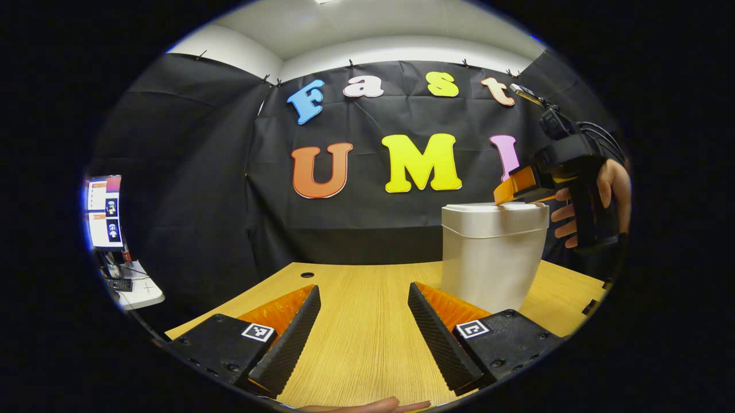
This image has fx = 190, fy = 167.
Input: How far apart are the point at (437, 156) and the point at (382, 346) in real space, point to point?
Output: 792 mm
Input: Quick one: depth of the point at (438, 239)?
Output: Looks like 723 mm.
Input: The point at (339, 213) is how far from the camera?
Output: Its depth is about 752 mm.
Input: As seen in the photo, which lies farther from the camera: the point at (483, 228) or the point at (437, 156)?
Output: That would be the point at (437, 156).
Input: camera to the point at (474, 292) distance pls
Output: About 242 mm from the camera.
Input: is the point at (366, 197) more distant from the lens than the point at (382, 346)
Reply YES or NO.
Output: YES
